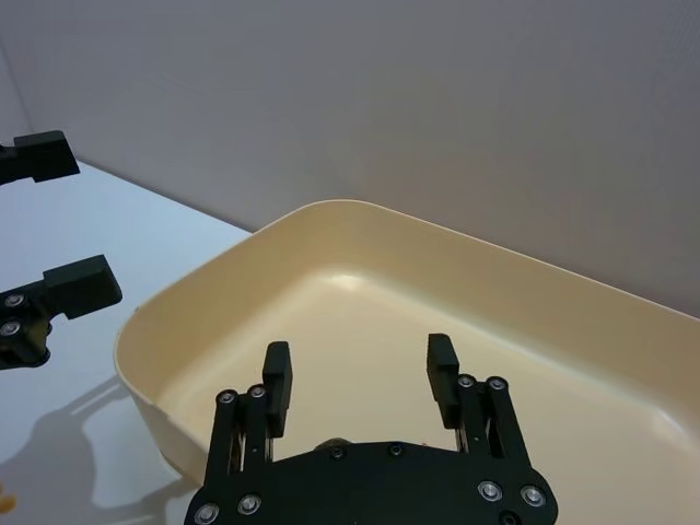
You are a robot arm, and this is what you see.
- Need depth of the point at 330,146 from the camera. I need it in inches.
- About 15.2 in from the camera.
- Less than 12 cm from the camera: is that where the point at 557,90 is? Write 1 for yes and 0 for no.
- 0
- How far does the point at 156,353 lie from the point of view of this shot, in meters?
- The depth is 0.281 m.
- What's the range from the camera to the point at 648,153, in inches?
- 10.6 in or so.
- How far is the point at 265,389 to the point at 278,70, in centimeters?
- That's roughly 31.0 cm.
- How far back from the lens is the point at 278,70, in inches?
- 14.7 in or so.
